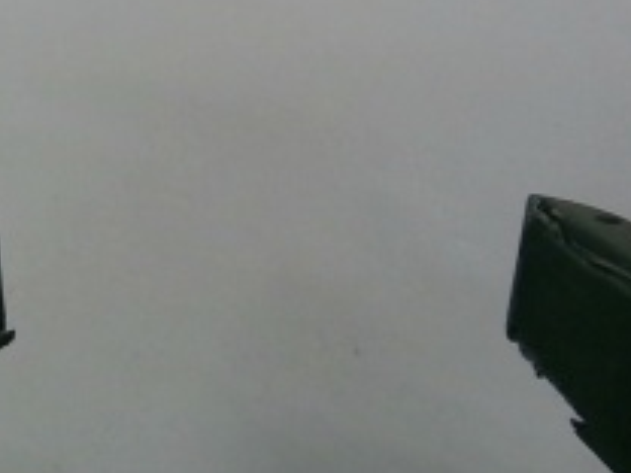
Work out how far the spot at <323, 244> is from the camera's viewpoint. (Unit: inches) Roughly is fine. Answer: approx. 7 inches
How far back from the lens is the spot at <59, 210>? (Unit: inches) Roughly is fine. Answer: approx. 7 inches
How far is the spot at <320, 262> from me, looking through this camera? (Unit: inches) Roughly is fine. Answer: approx. 7 inches
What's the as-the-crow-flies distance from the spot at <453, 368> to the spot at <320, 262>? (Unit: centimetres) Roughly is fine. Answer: approx. 4 centimetres
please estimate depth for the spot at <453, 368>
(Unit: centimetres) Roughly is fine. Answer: approx. 18 centimetres
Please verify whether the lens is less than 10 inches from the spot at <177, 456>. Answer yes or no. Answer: yes
